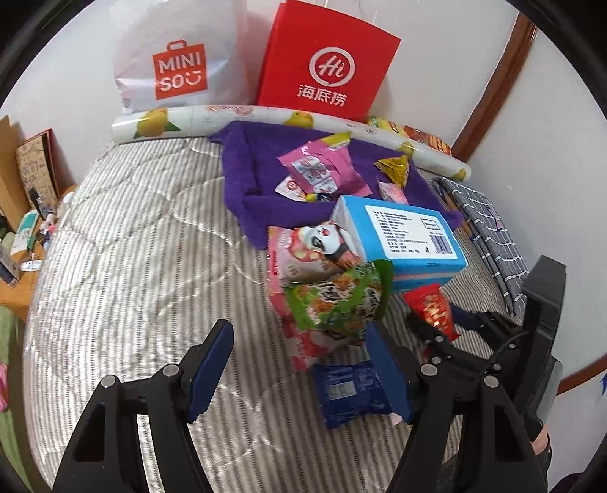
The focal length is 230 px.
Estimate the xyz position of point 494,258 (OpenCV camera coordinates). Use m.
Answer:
(0.366, -0.009, 0.326)

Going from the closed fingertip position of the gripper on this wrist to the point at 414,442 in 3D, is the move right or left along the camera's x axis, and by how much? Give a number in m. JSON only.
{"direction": "right", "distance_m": 0.031}

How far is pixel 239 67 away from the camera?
10.92 inches

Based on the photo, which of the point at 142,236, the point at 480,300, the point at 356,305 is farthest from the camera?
the point at 480,300

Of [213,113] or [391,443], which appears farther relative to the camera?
[213,113]

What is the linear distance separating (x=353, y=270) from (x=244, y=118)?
0.999 feet

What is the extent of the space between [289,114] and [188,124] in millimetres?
167

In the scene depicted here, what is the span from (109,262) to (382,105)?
0.671 metres

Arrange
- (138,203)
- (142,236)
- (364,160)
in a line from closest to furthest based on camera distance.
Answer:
1. (142,236)
2. (138,203)
3. (364,160)

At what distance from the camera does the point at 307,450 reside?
0.451 ft

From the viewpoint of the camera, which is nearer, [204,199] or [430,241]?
[430,241]

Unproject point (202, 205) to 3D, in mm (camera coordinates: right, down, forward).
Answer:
(-113, -67, 247)

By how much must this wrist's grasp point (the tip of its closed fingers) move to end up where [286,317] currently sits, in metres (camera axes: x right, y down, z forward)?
(-0.010, 0.008, 0.049)

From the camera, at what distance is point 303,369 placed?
0.163 meters

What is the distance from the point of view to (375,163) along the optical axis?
0.402 m

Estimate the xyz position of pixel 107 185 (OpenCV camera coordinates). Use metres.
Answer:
(-0.264, -0.108, 0.226)

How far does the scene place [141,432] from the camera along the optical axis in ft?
0.356

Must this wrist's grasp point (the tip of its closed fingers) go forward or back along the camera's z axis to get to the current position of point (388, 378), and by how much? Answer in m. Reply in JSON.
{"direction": "back", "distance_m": 0.049}

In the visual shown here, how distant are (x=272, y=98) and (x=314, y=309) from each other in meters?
0.396

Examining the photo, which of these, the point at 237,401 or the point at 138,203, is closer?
the point at 237,401

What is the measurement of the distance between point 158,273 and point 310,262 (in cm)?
14.0

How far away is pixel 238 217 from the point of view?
0.216 meters

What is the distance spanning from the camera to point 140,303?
167 millimetres

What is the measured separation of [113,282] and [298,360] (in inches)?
7.20

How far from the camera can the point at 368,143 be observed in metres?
0.395

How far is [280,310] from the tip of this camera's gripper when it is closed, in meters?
0.056

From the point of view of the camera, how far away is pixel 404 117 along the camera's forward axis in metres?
0.528
